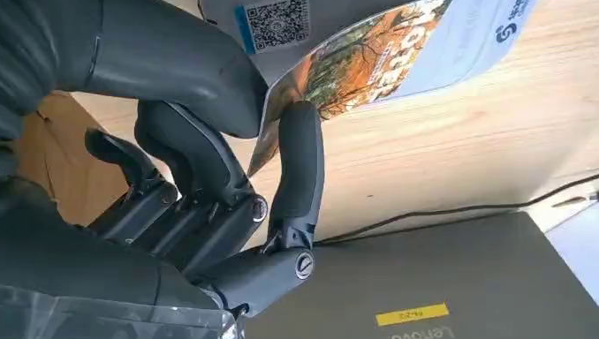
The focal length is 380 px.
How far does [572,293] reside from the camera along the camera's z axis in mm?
400

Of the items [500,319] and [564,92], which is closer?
[564,92]

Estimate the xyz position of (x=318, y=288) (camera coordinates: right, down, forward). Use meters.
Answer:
(0.021, 0.137, 0.436)

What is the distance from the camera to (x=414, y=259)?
1.480 feet

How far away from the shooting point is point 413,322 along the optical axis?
0.393 meters

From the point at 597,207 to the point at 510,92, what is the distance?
395 mm

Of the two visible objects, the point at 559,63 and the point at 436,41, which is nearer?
the point at 436,41

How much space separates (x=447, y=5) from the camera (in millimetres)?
144

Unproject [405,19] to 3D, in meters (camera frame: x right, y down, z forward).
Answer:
(0.038, -0.054, 0.143)

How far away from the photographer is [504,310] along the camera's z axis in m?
0.394

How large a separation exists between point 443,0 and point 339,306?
13.64 inches

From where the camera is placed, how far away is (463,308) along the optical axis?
0.399 m

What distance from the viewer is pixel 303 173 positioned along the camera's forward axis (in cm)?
13.5

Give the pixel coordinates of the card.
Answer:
(357,57)

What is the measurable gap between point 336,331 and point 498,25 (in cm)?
33.0

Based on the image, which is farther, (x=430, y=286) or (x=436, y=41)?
(x=430, y=286)

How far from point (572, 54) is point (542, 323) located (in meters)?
0.278

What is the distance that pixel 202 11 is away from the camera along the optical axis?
0.438ft
